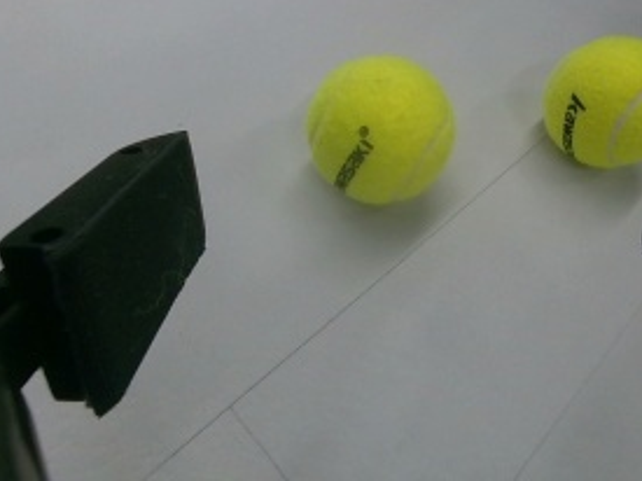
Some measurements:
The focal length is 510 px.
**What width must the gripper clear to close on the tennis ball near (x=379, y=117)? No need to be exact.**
I'd say 63 mm.

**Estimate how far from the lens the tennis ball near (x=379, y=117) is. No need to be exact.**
The depth is 199 mm.

